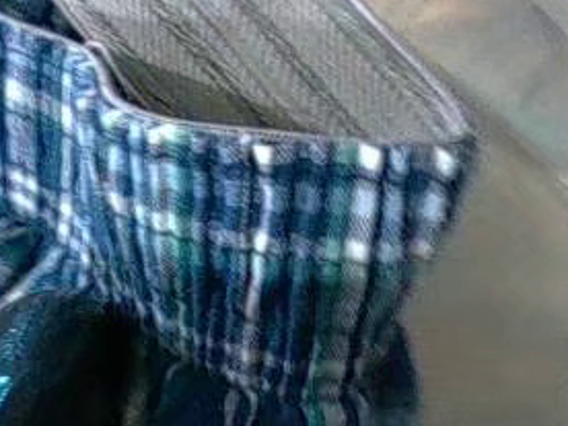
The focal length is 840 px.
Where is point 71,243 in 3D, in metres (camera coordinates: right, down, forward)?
(-0.027, 0.004, 0.105)

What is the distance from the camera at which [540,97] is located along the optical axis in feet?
2.526

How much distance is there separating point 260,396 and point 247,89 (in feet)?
0.118

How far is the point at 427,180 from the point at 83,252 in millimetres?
44

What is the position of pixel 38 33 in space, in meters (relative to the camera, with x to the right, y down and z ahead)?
(-0.029, -0.021, 0.101)

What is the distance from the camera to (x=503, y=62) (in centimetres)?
80.7

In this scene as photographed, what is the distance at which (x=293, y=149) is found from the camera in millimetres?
77

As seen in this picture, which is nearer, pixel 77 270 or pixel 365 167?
pixel 365 167

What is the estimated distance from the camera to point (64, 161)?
0.103 m

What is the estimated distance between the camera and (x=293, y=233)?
81 mm

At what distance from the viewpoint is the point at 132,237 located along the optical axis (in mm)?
89

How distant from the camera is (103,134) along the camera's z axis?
8.6cm

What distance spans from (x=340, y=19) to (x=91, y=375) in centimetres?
4.8

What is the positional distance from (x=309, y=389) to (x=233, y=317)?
0.47 inches

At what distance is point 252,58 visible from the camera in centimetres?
10.1
